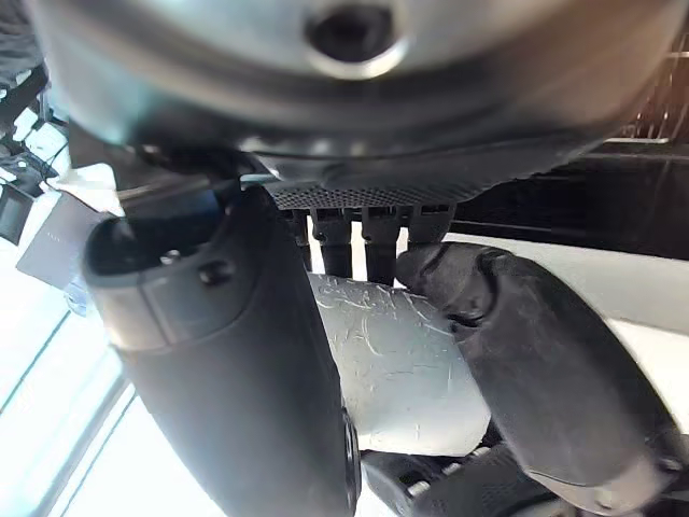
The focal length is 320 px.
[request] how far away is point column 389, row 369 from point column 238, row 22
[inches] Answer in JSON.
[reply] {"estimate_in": 3.5}
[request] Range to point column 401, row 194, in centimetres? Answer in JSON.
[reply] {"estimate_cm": 7.0}
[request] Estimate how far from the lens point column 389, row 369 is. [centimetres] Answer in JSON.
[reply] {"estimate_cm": 9.9}
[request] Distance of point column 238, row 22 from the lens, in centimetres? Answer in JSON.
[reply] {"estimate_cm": 3.9}
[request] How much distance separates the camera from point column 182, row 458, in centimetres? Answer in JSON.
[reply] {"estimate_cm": 6.5}
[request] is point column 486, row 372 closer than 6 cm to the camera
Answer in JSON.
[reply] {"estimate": false}
